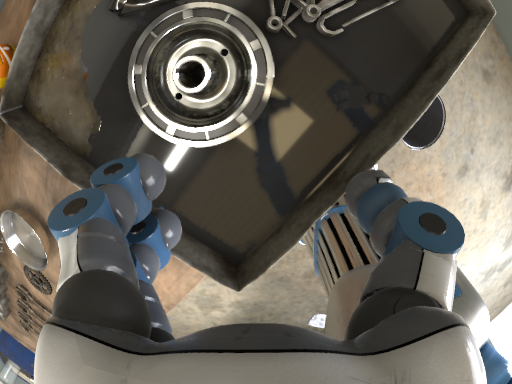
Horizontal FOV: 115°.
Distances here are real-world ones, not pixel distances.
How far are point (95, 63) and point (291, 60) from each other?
253mm

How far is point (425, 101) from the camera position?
0.24m

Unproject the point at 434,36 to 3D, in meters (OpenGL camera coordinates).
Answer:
(0.238, 0.208, -0.237)

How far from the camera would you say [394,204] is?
0.08 meters

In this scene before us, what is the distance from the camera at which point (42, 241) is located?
0.36 meters

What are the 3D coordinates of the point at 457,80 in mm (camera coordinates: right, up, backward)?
(1129, 625, -1018)

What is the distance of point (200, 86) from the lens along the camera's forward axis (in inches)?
8.85

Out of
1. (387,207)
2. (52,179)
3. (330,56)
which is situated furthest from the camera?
(52,179)

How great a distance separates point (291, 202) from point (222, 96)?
0.17 m

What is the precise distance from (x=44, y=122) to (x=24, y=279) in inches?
20.22

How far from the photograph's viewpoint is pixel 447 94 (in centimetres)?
106.0

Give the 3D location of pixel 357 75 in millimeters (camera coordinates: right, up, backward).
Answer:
(123, 141, -270)

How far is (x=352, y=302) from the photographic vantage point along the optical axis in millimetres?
448

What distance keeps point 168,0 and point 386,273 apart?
327mm

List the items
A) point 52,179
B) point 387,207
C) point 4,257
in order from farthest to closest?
point 4,257 > point 52,179 > point 387,207

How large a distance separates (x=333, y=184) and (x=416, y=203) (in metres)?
0.23

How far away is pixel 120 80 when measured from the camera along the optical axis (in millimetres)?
272

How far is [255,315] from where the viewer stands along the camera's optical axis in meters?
1.78

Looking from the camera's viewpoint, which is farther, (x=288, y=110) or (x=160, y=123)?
(x=288, y=110)

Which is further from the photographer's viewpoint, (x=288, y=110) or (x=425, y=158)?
(x=425, y=158)

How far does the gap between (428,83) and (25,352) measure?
76.87 inches

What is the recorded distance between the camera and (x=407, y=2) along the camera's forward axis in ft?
0.72

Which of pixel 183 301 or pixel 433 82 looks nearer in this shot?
pixel 433 82
